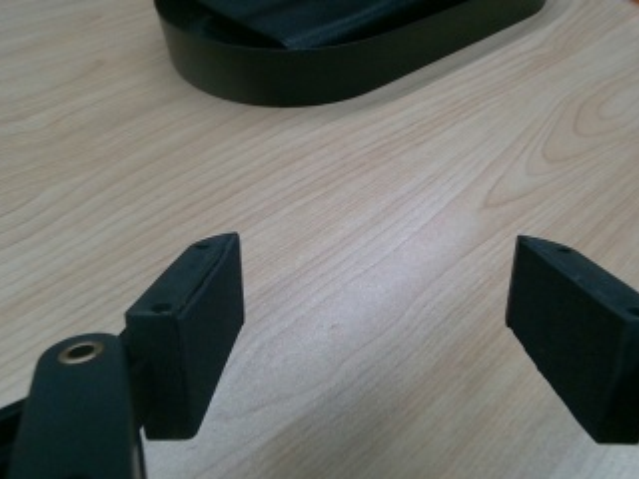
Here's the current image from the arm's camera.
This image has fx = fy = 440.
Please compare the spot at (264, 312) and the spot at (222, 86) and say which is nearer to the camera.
spot at (264, 312)

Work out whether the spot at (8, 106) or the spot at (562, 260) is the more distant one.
spot at (8, 106)

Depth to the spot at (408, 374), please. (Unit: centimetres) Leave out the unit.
13.2

